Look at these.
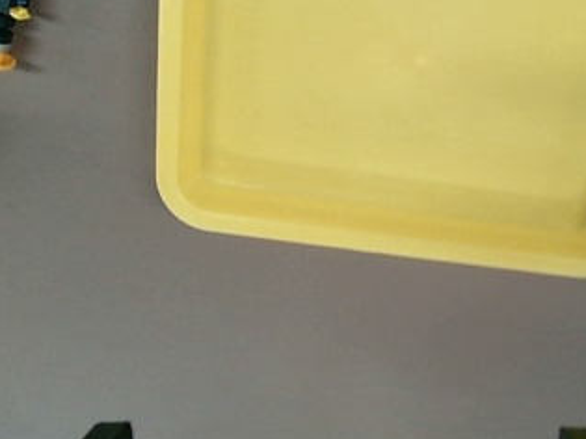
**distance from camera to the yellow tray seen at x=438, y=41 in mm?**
461 mm.

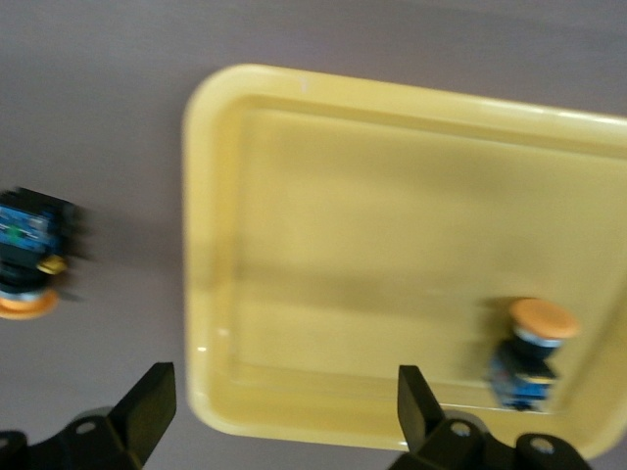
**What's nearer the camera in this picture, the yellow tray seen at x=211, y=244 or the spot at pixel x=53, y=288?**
The yellow tray seen at x=211, y=244.

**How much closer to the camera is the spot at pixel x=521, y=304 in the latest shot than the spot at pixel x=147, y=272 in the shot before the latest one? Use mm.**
300 mm.

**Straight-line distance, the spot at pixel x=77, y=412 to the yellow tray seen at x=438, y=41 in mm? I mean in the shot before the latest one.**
423 mm.

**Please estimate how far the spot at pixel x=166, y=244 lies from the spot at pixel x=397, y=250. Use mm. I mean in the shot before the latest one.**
174 mm.

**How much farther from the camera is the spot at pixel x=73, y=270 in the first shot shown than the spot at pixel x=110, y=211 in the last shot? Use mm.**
328 mm.

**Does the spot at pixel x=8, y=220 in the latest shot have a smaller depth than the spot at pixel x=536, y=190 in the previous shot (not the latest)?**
Yes.

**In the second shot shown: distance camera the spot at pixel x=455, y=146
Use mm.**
228 mm.

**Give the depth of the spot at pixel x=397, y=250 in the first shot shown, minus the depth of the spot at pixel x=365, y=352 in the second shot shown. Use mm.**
206 mm.

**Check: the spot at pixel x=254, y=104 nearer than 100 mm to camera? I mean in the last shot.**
No.

